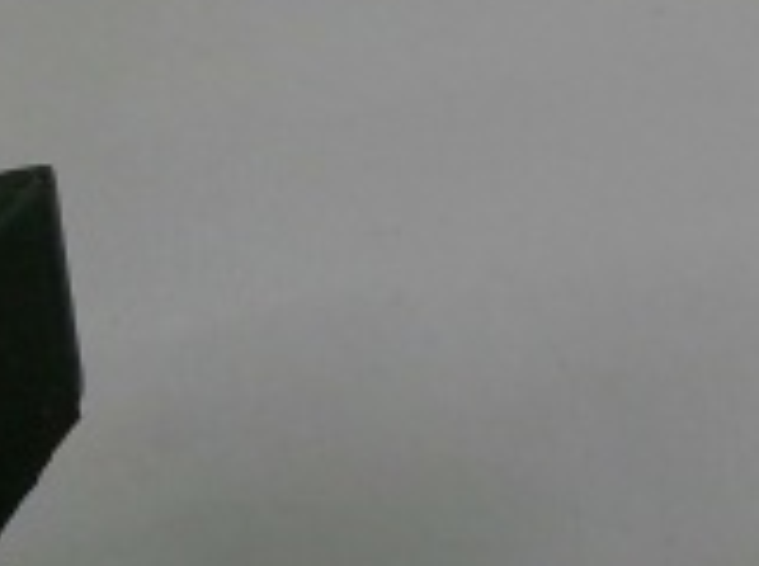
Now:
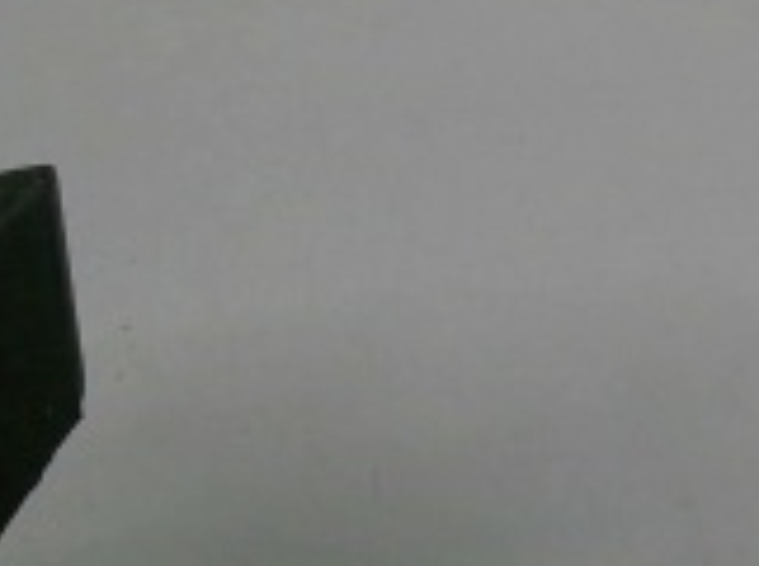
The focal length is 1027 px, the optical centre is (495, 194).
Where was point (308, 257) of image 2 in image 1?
[161, 385]
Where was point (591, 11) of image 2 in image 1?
[471, 80]
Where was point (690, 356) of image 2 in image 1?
[577, 465]
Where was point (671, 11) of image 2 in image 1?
[557, 74]
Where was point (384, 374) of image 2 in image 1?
[242, 516]
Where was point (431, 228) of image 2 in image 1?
[296, 341]
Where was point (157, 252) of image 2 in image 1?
out of view
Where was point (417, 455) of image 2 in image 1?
out of view
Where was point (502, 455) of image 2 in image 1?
out of view
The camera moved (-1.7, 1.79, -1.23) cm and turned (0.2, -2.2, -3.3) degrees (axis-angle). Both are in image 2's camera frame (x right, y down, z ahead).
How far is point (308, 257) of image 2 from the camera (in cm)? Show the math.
Same point in image 1: (161, 385)
Lens distortion: small
Without the rotation = (161, 385) rotated by (-0.2, 2.2, 3.3) degrees = (194, 368)
Parallax in x = 194 - 308 = -114 px
Pixels from centre = 194 - 495 = -301 px
Depth = (focal length * move right - pixels from centre * move ahead) / parallax = (1027 * (-1.7) - (-301) * (-1.23)) / (-114) = (-1745.9 - 370.23) / (-114) = -2116.13 / (-114) = 18.6 cm
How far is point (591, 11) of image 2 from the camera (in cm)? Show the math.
Same point in image 1: (471, 80)
Lens distortion: small
Without the rotation = (471, 80) rotated by (-0.2, 2.2, 3.3) degrees = (517, 84)
Parallax in x = 517 - 591 = -74 px
Pixels from centre = 517 - 495 = 22 px
Depth = (focal length * move right - pixels from centre * move ahead) / parallax = (1027 * (-1.7) - 22 * (-1.23)) / (-74) = (-1745.9 - (-27.06)) / (-74) = -1718.84 / (-74) = 23.2 cm
